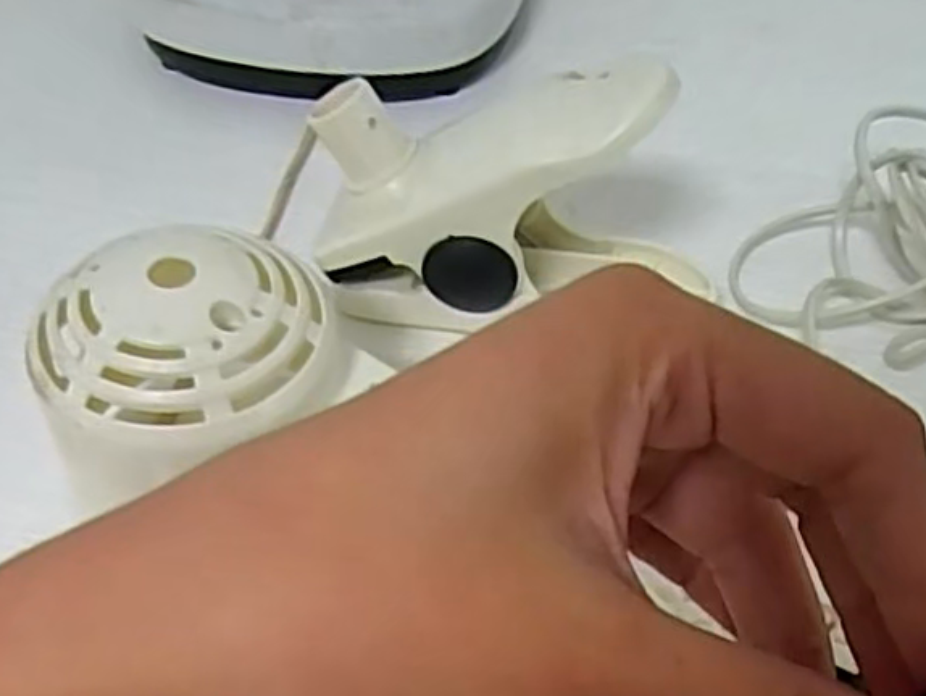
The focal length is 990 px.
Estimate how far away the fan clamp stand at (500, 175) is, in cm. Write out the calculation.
Edges: (309, 124), (678, 93)
Physical span ≈ 12.9 cm
Span in the image = √((678 - 309)² + (124 - 93)²) = 370 px
Distance from the camera = focal length × physical span / span in the image = 990 × 12.9 / 370 = 34.5 cm
